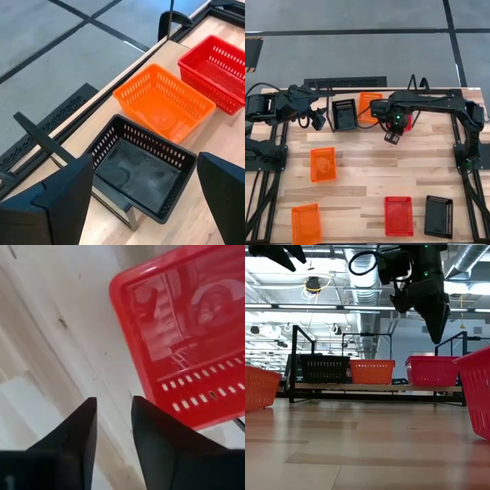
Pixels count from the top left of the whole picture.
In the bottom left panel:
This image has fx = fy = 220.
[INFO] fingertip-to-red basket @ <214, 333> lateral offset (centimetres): 10.5 right
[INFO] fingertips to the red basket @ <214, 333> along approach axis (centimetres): 11.6
